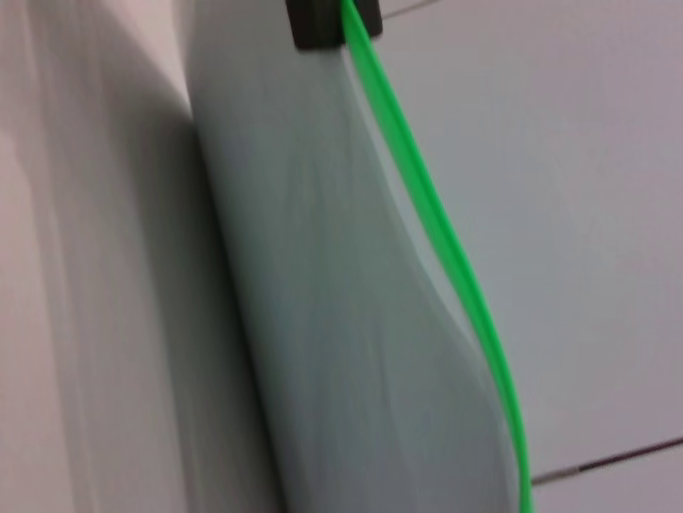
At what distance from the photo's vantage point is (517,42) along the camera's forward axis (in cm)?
46.2

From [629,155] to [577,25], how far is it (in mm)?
105

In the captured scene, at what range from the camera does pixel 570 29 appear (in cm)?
46.2

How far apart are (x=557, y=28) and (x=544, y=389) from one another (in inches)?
10.04

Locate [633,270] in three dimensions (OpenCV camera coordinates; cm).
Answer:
(17.6, 0.8, 40.2)

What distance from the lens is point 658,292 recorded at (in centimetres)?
39.4

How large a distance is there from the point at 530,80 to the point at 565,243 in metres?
0.120

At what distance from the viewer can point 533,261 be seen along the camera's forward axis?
16.31 inches

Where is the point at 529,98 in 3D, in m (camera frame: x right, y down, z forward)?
(0.125, -0.110, 0.449)

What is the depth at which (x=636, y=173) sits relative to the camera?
426mm

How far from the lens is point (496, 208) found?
428 mm

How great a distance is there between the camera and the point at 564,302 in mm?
402

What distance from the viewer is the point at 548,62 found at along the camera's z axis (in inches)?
17.95

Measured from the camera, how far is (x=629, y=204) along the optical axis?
0.419 meters

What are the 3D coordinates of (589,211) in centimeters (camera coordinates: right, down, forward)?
(15.6, -3.0, 42.1)

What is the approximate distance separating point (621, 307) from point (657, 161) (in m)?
0.105

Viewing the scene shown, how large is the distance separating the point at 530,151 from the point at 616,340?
0.136 metres

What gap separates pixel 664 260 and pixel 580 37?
0.169 meters
